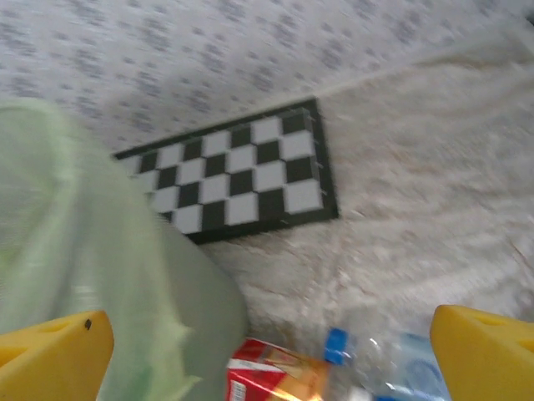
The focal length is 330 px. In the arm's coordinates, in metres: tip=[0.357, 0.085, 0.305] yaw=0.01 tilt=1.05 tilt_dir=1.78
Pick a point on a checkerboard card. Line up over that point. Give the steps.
Checkerboard card: pixel (251, 175)
Going straight down, the gripper lands at: (367, 382)
Error right in the image ≈ -0.104 m
Error up in the image ≈ 0.247 m
Image right, in the arm's axes = (cos(yaw), sin(yaw)) = (cos(0.01), sin(0.01)) = (1.000, 0.010)
Image up, in the arm's axes = (-sin(yaw), cos(yaw)) = (-0.010, 1.000)
Move = error right × image right + error up × image up = -0.104 × (1.000, 0.010) + 0.247 × (-0.010, 1.000) = (-0.106, 0.246) m
Target = tip + move = (0.357, 0.085) + (-0.106, 0.246) = (0.251, 0.331) m
Distance to move = √((-0.106)² + 0.246²) = 0.268 m
Lined up before moving (within 0.02 m)? 0.268 ≥ 0.02, so no
